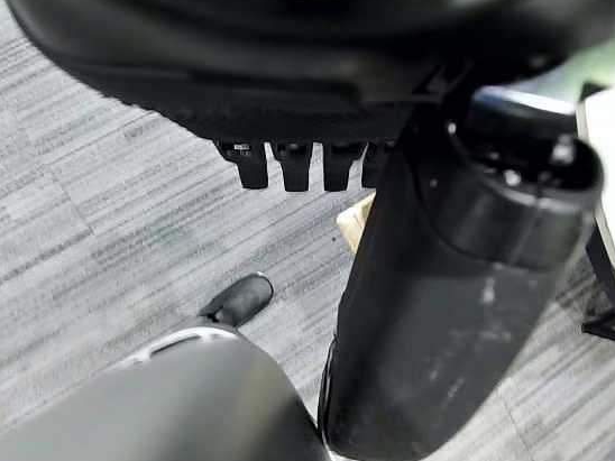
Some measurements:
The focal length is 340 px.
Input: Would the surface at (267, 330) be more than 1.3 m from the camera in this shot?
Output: No
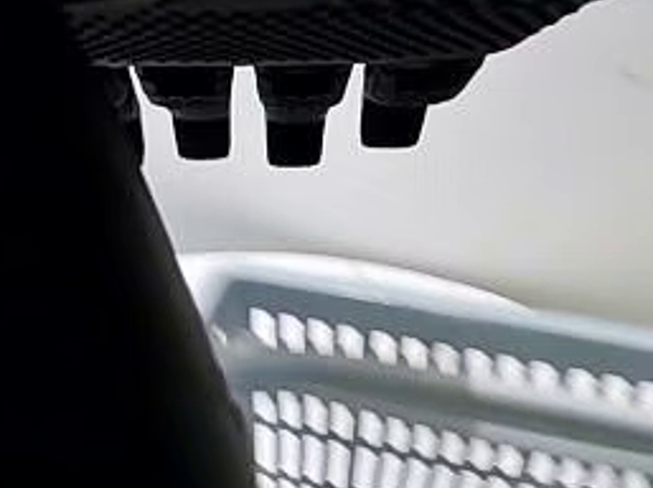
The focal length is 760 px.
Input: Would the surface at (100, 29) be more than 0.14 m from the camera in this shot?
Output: No
